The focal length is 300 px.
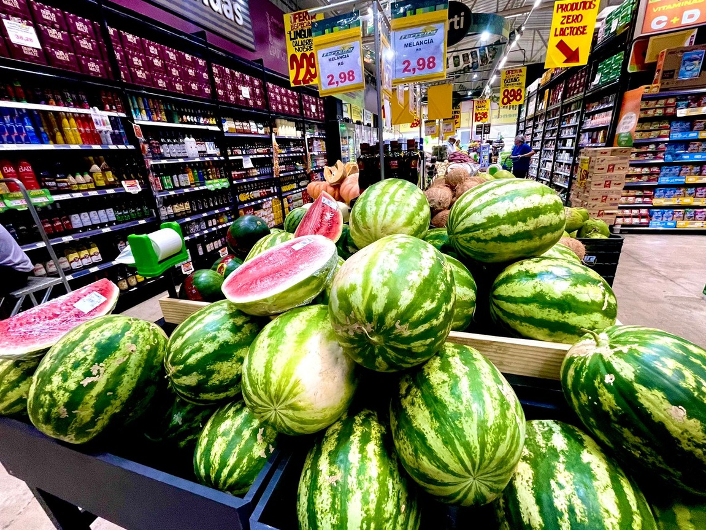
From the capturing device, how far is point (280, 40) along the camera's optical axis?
680 centimetres

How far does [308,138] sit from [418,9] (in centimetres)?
630

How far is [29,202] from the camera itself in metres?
2.91

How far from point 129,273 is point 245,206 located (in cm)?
261

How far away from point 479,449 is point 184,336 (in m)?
0.79

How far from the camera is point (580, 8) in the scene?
4675 mm

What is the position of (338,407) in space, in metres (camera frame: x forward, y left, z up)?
(0.70, 0.03, -0.33)

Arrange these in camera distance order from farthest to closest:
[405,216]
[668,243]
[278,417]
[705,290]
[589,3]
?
[668,243] → [589,3] → [705,290] → [405,216] → [278,417]

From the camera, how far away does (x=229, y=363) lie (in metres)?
0.84

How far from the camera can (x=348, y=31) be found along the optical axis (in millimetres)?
2495

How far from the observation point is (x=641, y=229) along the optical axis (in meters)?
6.20

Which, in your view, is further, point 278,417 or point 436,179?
point 436,179

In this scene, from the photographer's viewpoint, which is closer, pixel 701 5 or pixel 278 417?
pixel 278 417

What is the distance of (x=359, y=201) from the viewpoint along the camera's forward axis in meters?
1.27

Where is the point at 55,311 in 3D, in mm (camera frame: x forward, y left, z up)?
(1221, 1180, -184)

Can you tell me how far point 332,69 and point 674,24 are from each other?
21.4 ft

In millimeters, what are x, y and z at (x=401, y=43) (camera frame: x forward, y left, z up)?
(2581, -425, 1923)

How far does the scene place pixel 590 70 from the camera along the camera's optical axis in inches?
266

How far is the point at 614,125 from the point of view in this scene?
584 cm

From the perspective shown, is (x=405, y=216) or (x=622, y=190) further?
(x=622, y=190)

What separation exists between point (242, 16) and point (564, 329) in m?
7.18

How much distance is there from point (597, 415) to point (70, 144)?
4.97 m

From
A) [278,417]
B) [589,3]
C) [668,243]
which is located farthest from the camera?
[668,243]
